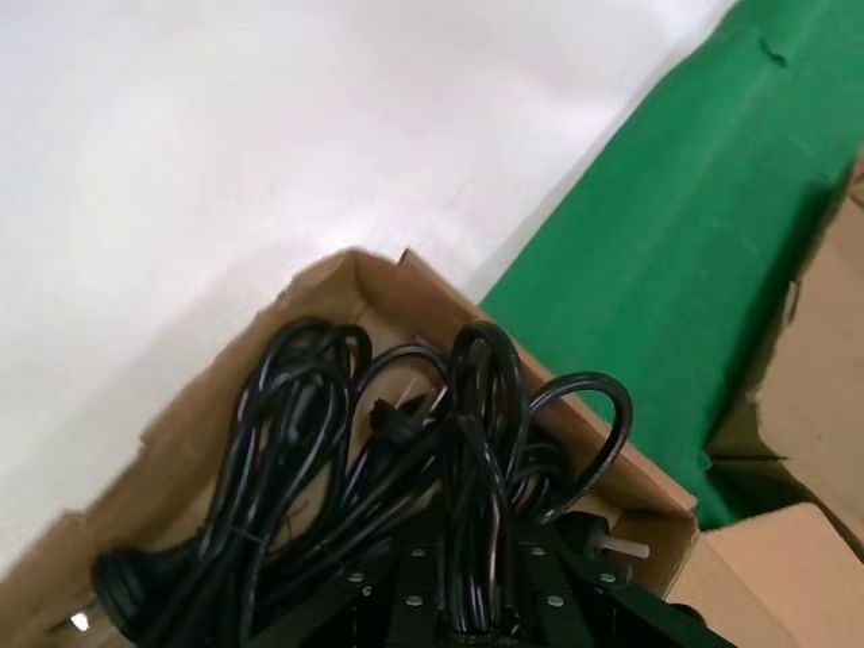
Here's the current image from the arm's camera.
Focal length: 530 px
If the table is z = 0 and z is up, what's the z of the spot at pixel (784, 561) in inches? 2.3 inches
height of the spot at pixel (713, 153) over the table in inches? 0.8 inches
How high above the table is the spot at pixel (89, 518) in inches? 1.8 inches
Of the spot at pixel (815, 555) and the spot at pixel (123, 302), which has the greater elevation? The spot at pixel (815, 555)
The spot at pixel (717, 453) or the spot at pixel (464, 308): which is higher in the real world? The spot at pixel (464, 308)
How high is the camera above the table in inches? 10.9 inches
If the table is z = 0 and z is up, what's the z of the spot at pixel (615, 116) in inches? 0.0 inches
